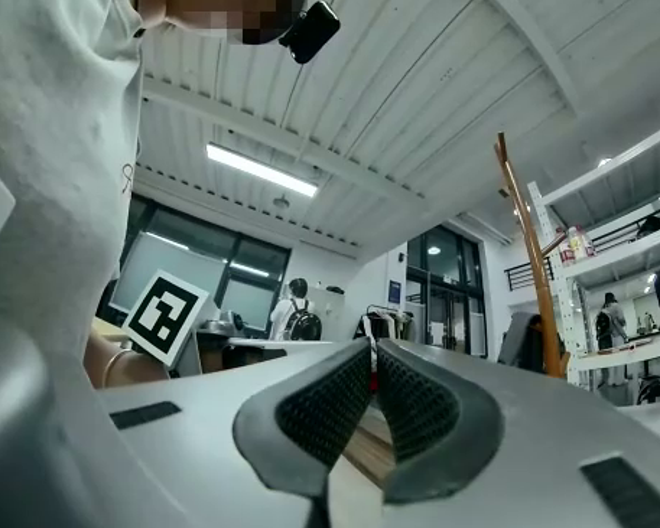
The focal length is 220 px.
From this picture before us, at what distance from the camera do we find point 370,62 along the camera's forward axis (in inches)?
46.29

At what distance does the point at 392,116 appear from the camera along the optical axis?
1.550 m

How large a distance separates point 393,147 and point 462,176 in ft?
2.834

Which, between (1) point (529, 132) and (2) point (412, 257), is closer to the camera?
(1) point (529, 132)

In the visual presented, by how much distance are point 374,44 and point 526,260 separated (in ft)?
24.474

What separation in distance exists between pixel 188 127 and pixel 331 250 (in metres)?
2.894

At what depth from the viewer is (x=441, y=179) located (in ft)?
6.917

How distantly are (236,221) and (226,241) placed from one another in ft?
1.399

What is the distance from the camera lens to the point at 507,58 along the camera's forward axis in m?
0.786

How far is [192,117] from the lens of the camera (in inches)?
77.65

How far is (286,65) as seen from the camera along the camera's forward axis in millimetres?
1322

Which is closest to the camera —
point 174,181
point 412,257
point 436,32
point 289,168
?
point 436,32

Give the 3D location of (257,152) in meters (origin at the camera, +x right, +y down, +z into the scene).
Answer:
(-0.883, -1.268, 2.330)

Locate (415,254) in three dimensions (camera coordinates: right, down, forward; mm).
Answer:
(2029, -192, 4955)

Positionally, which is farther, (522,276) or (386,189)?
(522,276)

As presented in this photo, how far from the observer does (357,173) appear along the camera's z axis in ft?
7.029

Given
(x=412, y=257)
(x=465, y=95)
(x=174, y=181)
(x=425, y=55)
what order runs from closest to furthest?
(x=425, y=55) → (x=465, y=95) → (x=174, y=181) → (x=412, y=257)

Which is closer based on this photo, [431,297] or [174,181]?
[174,181]

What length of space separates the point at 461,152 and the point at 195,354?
7.747 feet

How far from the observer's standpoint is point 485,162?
169.1 cm

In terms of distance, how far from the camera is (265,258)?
3.873m

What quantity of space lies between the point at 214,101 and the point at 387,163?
1902mm

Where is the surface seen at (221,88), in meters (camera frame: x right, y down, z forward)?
(-1.094, -1.570, 1.596)
